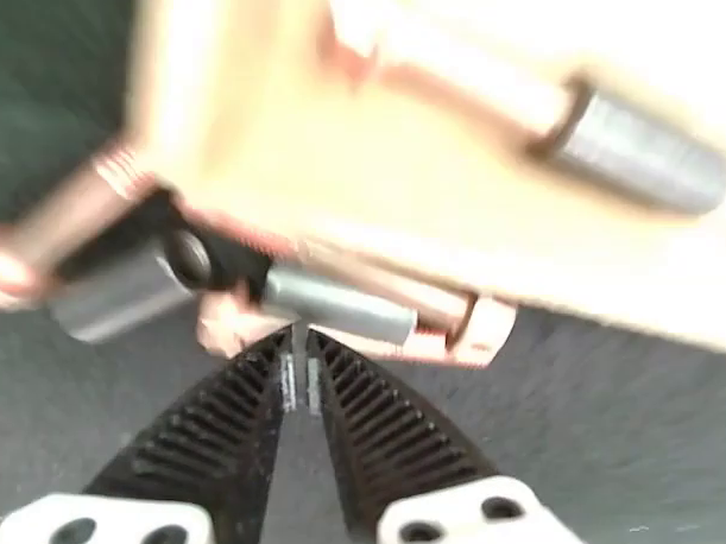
In camera coordinates, pixel (695, 62) has a depth of 0.103 m.
Looking at the copper bolt at (465, 329) and pixel (273, 99), the one further back is the copper bolt at (465, 329).
From the camera's viewpoint, the farther of pixel (416, 520) and the grey sleeve at (340, 302) is the grey sleeve at (340, 302).
Between pixel (675, 436) and pixel (651, 134), the more distant from the lens is pixel (675, 436).
In camera coordinates, pixel (610, 377) has a depth of 0.148 m.
